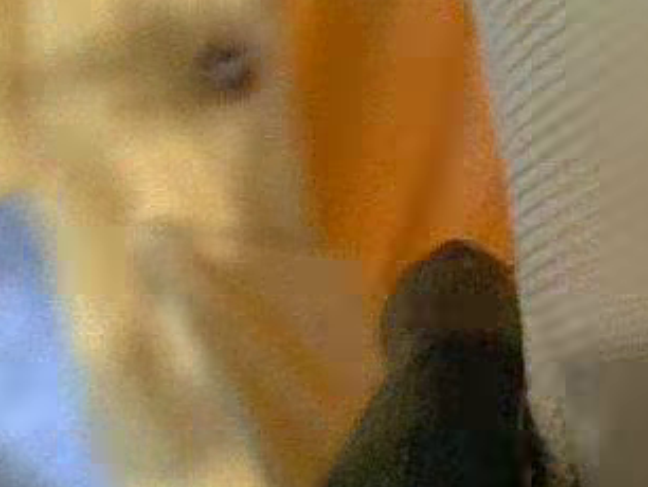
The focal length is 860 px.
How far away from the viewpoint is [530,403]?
6.1cm

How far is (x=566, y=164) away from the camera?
0.06 meters

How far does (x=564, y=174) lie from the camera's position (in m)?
0.06

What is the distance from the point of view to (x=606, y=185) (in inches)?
2.29

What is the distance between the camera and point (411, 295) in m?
0.07

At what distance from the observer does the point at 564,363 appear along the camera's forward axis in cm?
6.1

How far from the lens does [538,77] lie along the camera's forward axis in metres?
0.06
